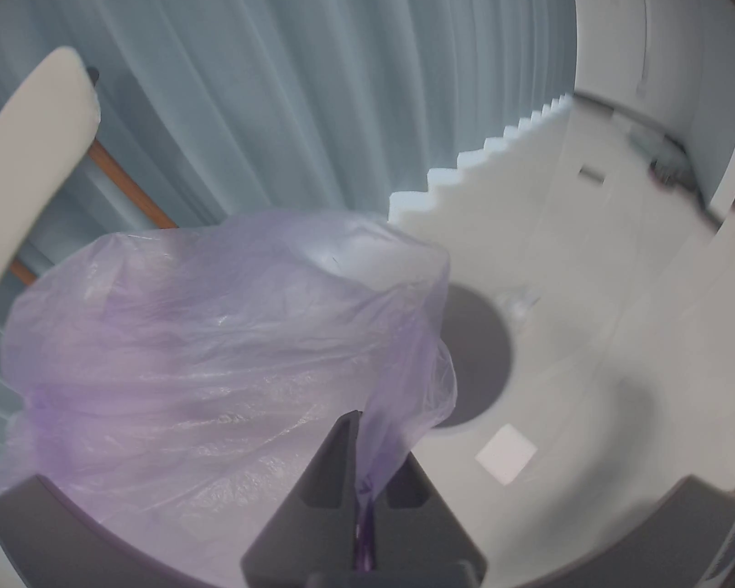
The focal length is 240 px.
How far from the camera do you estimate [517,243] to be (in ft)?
2.09

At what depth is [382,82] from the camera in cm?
50.7

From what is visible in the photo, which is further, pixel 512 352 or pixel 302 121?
pixel 302 121

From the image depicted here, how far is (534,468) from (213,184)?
2.743ft

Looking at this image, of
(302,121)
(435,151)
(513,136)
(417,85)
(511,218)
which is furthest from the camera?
(513,136)

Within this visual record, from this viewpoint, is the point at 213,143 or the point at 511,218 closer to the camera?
the point at 213,143

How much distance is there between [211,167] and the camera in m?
0.36

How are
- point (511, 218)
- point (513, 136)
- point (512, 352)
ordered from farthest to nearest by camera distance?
point (513, 136) > point (511, 218) > point (512, 352)

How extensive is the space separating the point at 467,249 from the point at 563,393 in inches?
17.94

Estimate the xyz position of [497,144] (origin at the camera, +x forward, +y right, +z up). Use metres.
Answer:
(0.952, 0.644, 0.728)

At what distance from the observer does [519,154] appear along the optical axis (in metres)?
0.87

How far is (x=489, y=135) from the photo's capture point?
90.1cm

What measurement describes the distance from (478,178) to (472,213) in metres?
0.22

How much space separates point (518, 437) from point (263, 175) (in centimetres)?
80.5

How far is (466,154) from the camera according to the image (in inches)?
36.69

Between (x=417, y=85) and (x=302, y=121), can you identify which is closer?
(x=302, y=121)

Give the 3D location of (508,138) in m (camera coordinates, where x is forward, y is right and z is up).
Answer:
(0.965, 0.728, 0.789)

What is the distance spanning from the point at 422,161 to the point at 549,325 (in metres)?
0.61

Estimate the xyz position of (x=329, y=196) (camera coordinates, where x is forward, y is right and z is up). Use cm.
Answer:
(54.5, -9.1, 23.8)

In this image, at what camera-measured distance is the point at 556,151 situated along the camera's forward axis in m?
0.84

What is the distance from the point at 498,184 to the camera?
2.607 ft

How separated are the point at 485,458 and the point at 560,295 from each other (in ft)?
1.45

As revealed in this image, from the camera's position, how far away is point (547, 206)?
2.245 feet
